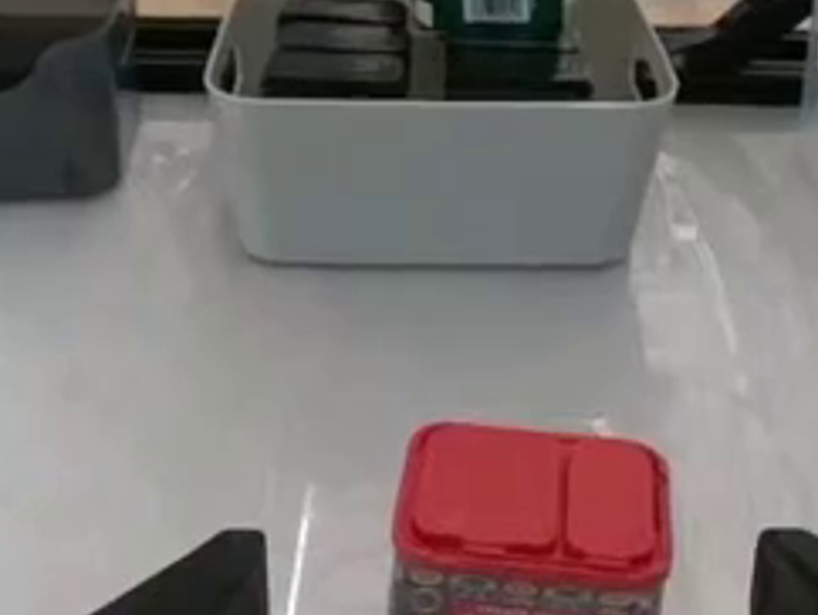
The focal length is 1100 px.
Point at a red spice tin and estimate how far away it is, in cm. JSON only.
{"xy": [532, 593], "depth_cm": 25.2}
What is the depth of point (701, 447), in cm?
39.6
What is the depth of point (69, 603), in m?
0.34
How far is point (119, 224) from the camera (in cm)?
50.7
